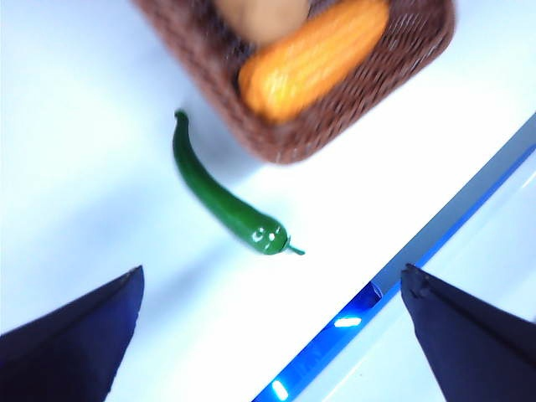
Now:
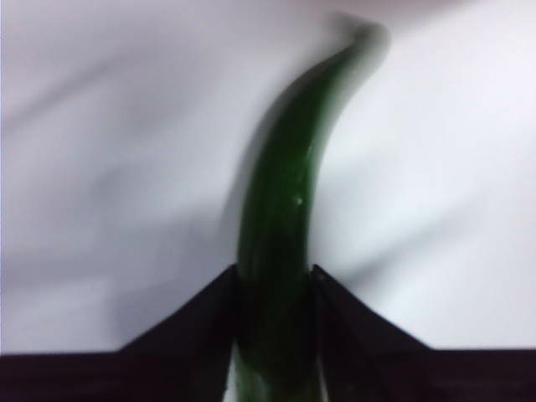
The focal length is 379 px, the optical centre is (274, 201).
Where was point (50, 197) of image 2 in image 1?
[128, 198]
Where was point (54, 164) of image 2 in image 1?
[129, 185]
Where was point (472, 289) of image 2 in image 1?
[314, 222]
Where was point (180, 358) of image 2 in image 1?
on the gripper
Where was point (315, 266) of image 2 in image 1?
on the gripper
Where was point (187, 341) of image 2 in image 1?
on the gripper
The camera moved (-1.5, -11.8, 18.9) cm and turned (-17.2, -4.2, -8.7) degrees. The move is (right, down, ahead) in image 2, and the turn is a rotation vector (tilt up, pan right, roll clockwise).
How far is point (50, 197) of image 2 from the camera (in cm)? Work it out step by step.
Match in image 1: (128, 198)
Lens distortion: small
Corrected for the turn = (128, 198) rotated by (17.2, 4.2, 8.7) degrees = (163, 61)
Parallax in y = 61 - 197 = -136 px
Pixels from centre = 61 - 201 = -140 px
Depth = (focal length * move down - pixels from centre * move ahead) / parallax = (379 * (-11.8) - (-140) * 18.9) / (-136) = (-4472.2 - (-2646)) / (-136) = -1826.2 / (-136) = 13.4 cm
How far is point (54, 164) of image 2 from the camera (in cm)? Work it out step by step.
Match in image 1: (129, 185)
Lens distortion: small
Corrected for the turn = (129, 185) rotated by (17.2, 4.2, 8.7) degrees = (165, 47)
Parallax in y = 47 - 164 = -117 px
Pixels from centre = 47 - 201 = -154 px
Depth = (focal length * move down - pixels from centre * move ahead) / parallax = (379 * (-11.8) - (-154) * 18.9) / (-117) = (-4472.2 - (-2910.6)) / (-117) = -1561.6 / (-117) = 13.3 cm
